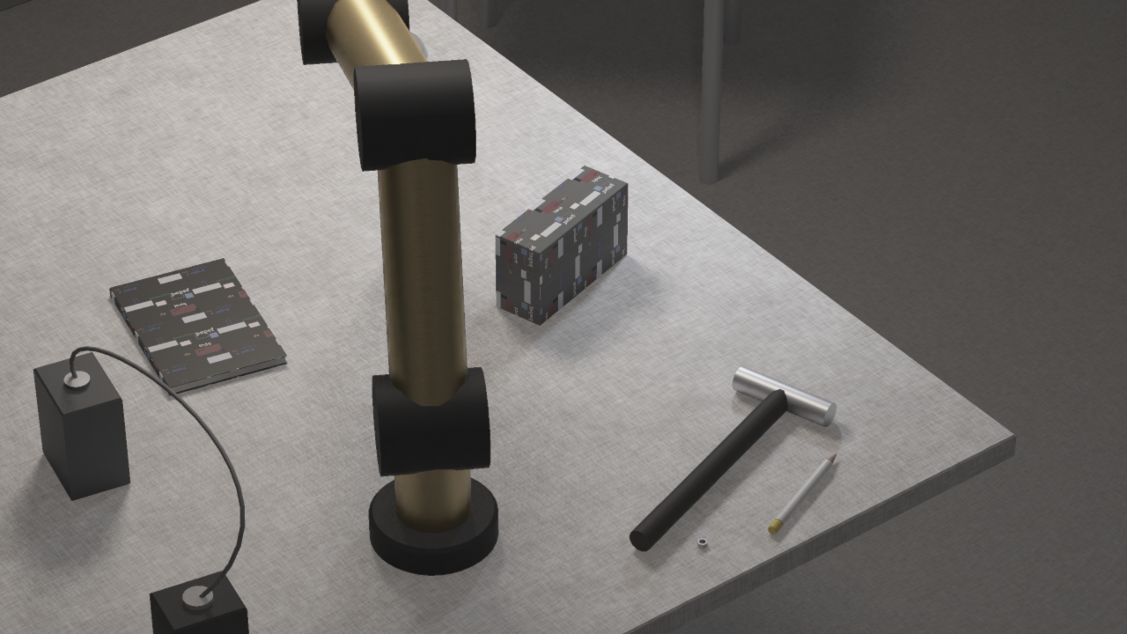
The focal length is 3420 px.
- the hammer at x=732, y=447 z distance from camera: 3.46 meters.
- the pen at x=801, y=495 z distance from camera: 3.42 meters.
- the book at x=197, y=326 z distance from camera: 3.64 meters.
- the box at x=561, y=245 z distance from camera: 3.63 meters.
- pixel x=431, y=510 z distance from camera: 3.32 meters.
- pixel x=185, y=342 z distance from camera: 3.62 meters.
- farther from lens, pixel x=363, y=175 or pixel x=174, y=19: Pixel x=174, y=19.
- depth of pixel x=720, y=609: 4.24 meters.
